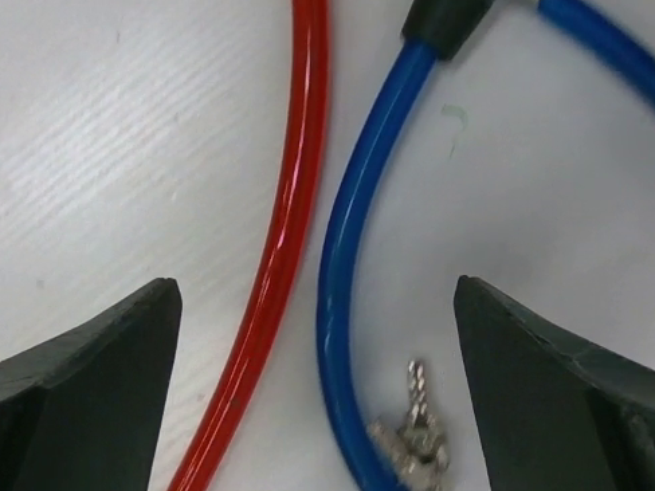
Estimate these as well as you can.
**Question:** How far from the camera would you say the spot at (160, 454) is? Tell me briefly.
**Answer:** Somewhere near 8.4 in.

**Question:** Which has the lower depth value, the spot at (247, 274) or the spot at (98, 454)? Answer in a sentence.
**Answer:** The spot at (98, 454) sits closer.

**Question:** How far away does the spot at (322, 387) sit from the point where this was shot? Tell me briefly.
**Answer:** 8.2 in or so.

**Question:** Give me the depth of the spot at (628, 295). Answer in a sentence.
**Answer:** The camera is 8.4 in from the spot at (628, 295).

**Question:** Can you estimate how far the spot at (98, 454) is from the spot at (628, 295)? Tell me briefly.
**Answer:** Approximately 7.4 in.

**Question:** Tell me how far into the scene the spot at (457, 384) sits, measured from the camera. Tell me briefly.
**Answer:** Maybe 8.4 in.

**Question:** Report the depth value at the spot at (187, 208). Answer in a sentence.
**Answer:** Its depth is about 8.0 in.

